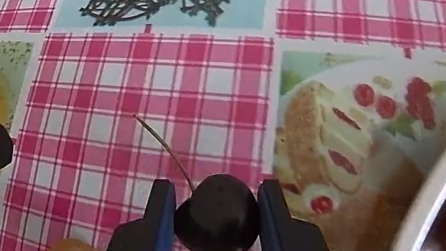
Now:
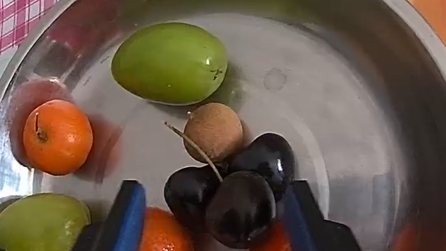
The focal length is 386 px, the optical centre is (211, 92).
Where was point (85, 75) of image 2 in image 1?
out of view
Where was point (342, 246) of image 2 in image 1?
on the gripper
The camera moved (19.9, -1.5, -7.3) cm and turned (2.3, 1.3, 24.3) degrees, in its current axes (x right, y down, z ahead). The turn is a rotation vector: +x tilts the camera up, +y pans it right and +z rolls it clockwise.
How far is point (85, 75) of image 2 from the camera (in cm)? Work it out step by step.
Same point in image 1: out of view, so can't triangulate
Depth by eye ≈ 20.3 cm
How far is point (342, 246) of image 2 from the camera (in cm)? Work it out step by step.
Same point in image 1: it moves with the camera, so can't triangulate
Depth by eye ≈ 8.0 cm
